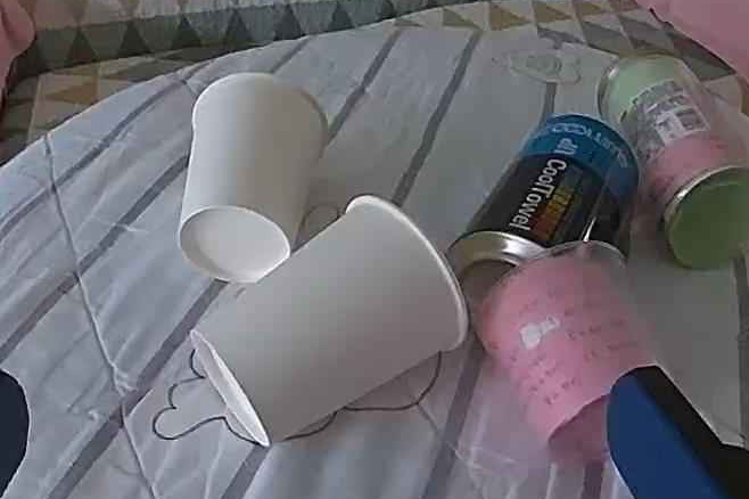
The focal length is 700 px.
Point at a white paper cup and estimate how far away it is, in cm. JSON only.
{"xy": [369, 302], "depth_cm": 24.7}
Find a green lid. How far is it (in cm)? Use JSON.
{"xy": [710, 225], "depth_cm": 31.0}
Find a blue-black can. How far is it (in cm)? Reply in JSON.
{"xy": [570, 183], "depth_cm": 29.3}
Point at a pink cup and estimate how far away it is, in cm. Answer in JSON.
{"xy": [565, 327], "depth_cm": 23.6}
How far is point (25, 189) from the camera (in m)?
0.392
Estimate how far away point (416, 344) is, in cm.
25.3
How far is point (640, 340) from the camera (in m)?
0.230
